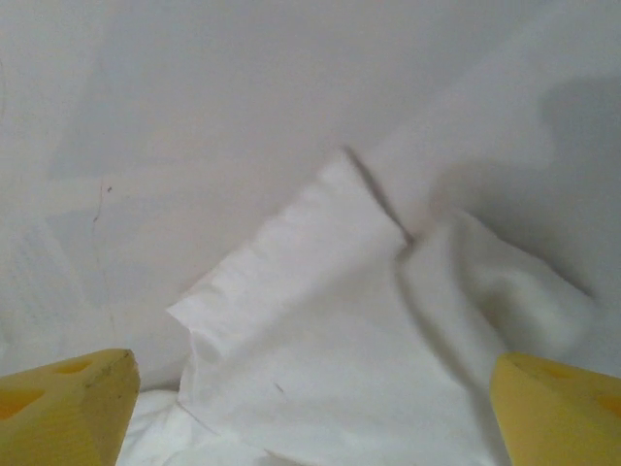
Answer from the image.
What's the spatial distance between the sleeve at (320, 340) and the point at (538, 43)? [cm] Round it. Reply in plain English.
Looks like 15 centimetres.
how far away is the sleeve at (320, 340) from the camera in this shot
[cm] Round it. Reply in plain English.
18 centimetres from the camera.
Work out how far the point at (470, 374) is from the camera's viewpoint. [cm] Round it. Reply in plain English.
14 centimetres, roughly.
What's the camera depth reading for the point at (379, 214)? [cm] Round it. Reply in plain English.
Estimated at 18 centimetres.
Given the point at (61, 368) and the point at (486, 278), return the one farther from the camera. Reply in plain English.
That's the point at (486, 278).
Is the point at (443, 200) nearer the camera than the point at (538, 43), or is it the reverse? Reply in plain English.
Closer: the point at (538, 43)
